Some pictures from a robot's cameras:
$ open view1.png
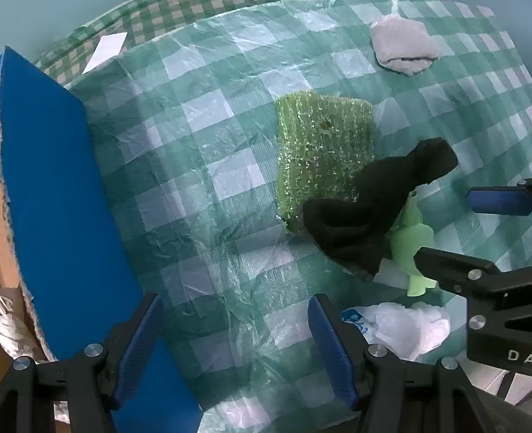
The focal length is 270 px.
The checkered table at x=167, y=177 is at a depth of 194 mm.
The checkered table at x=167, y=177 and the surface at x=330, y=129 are 128 mm apart.
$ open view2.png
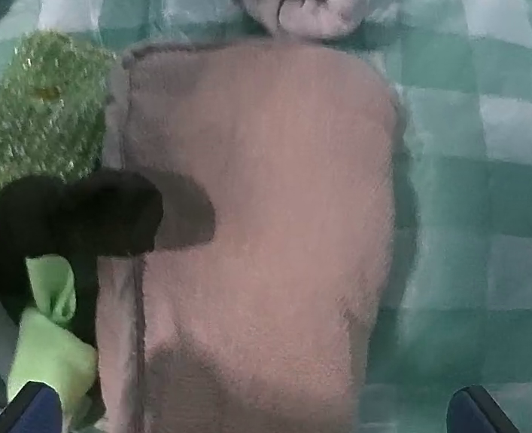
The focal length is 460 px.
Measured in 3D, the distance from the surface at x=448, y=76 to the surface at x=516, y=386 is 155 mm.
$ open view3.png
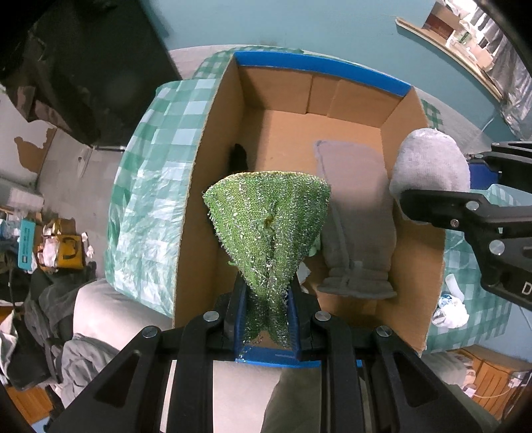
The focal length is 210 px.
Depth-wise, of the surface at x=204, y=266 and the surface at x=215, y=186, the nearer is the surface at x=215, y=186.
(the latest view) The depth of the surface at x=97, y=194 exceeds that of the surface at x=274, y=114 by 776 mm.
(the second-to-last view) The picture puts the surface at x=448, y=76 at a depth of 215 mm.
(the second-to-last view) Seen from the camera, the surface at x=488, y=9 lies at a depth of 219 mm.
